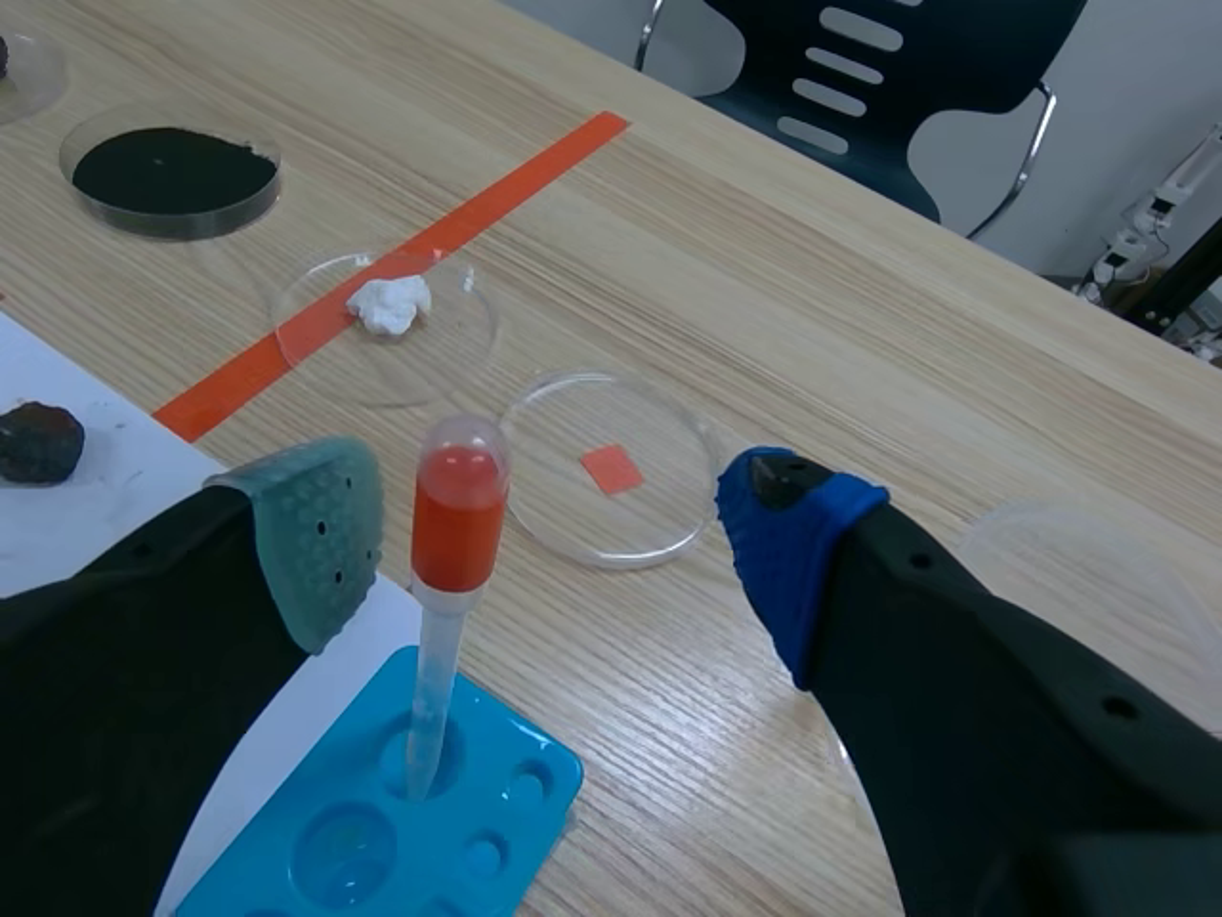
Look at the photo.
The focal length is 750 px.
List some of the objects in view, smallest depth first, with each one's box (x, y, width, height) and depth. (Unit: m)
1. plastic pipette: [407, 415, 103, 385], 0.097 m
2. blue silicone mold: [176, 648, 406, 269], 0.144 m
3. black rock: [0, 401, 84, 84], 0.238 m
4. white paper sheet: [0, 315, 420, 602], 0.254 m
5. orange tape strip: [153, 113, 475, 328], 0.273 m
6. clear petri dish: [502, 371, 218, 198], 0.299 m
7. red square piece: [580, 443, 63, 52], 0.300 m
8. white cotton ball: [348, 275, 84, 61], 0.308 m
9. clear petri dish: [271, 243, 227, 166], 0.318 m
10. clear petri dish: [957, 502, 265, 232], 0.324 m
11. clear petri dish: [59, 99, 222, 142], 0.332 m
12. black powder: [73, 128, 206, 111], 0.336 m
13. black chair: [701, 0, 385, 239], 1.015 m

